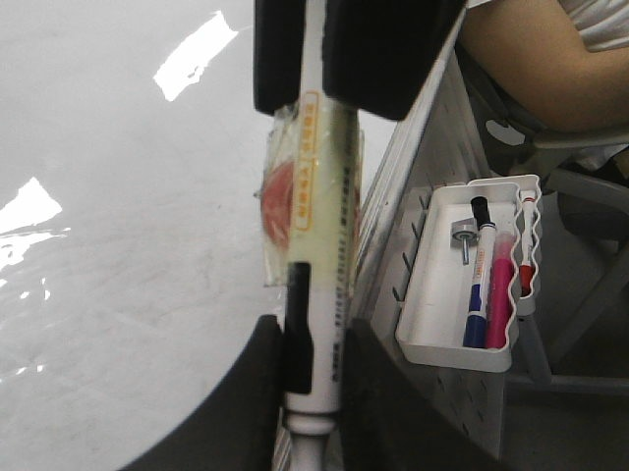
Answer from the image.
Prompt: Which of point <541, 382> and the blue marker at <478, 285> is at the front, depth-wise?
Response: The closer one is the blue marker at <478, 285>.

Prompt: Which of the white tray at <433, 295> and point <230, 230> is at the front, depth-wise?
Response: The closer one is point <230, 230>.

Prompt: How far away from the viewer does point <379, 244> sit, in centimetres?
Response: About 26.4 cm.

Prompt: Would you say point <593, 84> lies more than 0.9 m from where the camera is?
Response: No.

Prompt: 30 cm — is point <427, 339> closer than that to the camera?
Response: No.

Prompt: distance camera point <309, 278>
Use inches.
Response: Estimated at 4.0 in.

